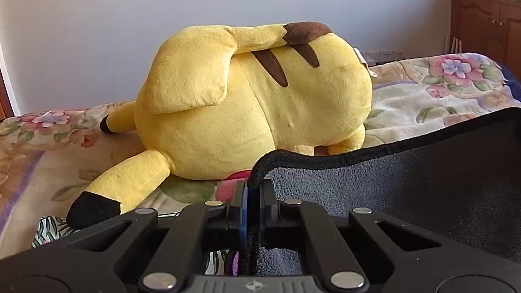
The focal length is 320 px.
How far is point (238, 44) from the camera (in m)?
0.454
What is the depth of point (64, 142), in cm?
56.5
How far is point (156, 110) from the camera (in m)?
0.397
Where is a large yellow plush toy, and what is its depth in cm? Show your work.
Location: (225, 96)
Opposite edges: (185, 29), (227, 177)
Span in the image = √((227 - 185)² + (177 - 29)²) = 154 px
Physical span ≈ 22.3 cm
Distance from the camera = focal length · physical span / span in the image = 320 · 22.3 / 154 = 46.3 cm
